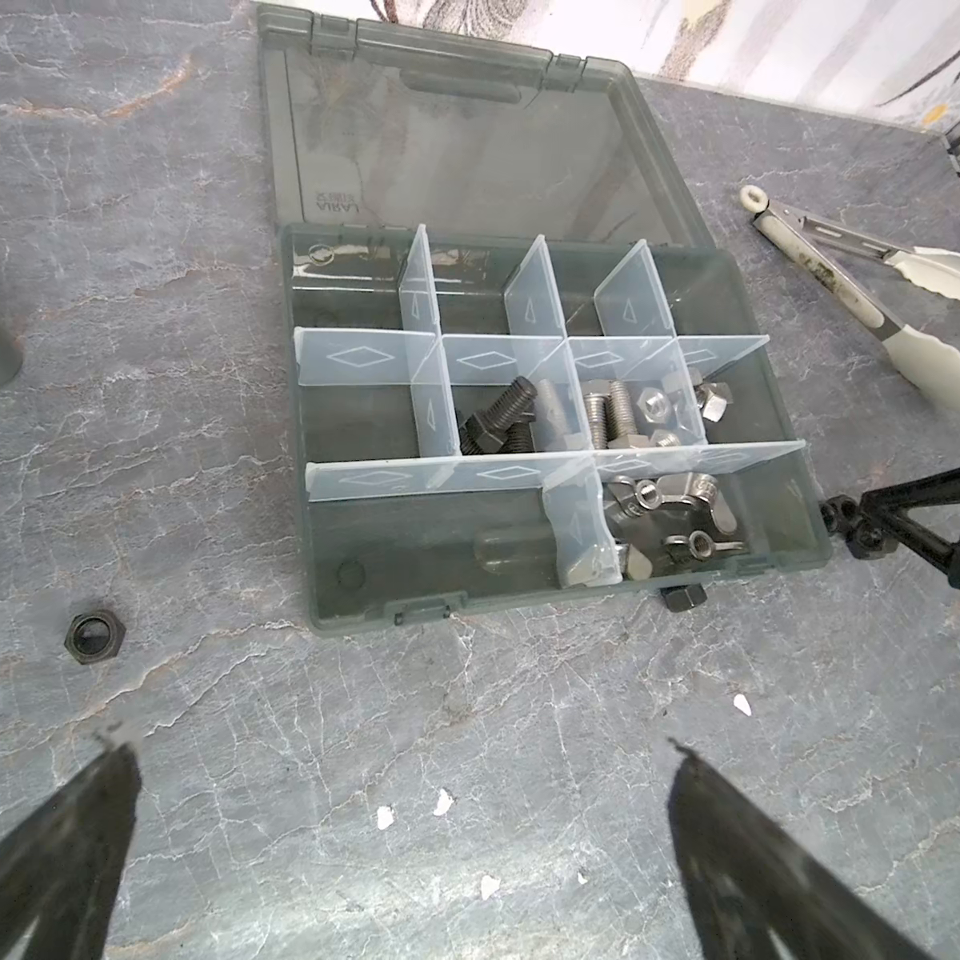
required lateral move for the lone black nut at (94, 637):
left
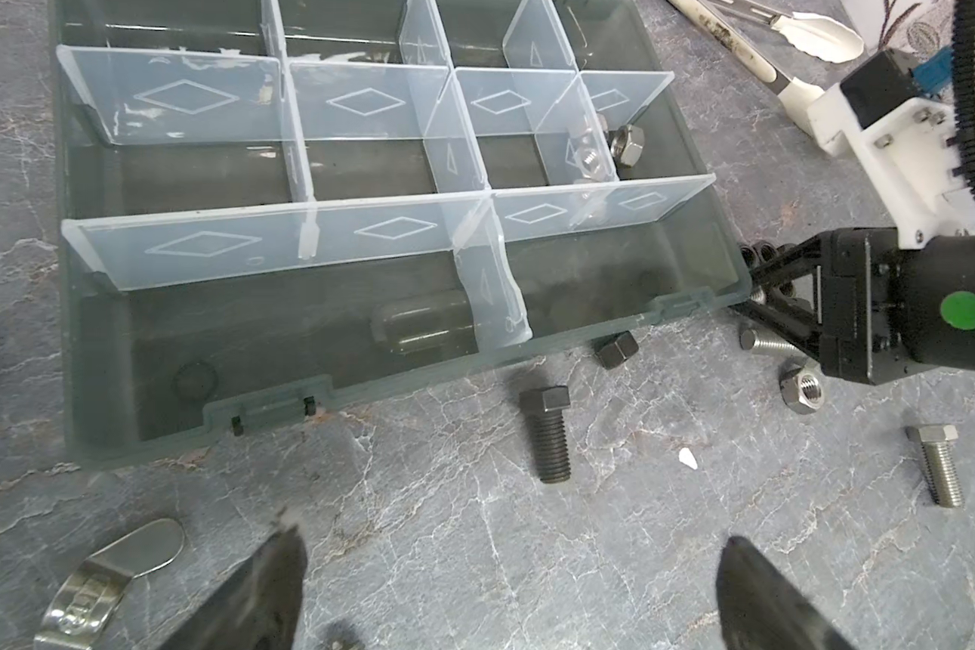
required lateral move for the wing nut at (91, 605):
left
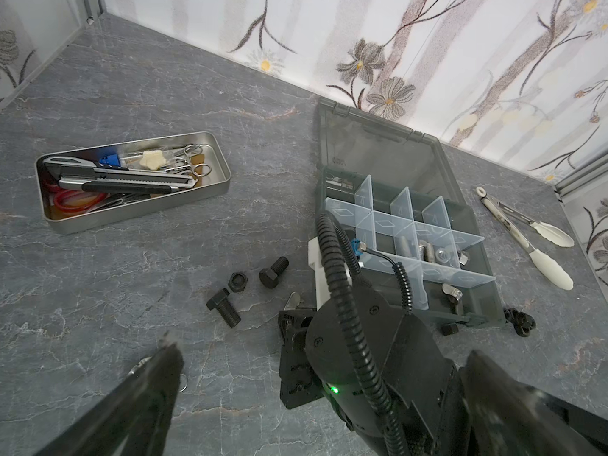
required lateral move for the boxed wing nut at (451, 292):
right
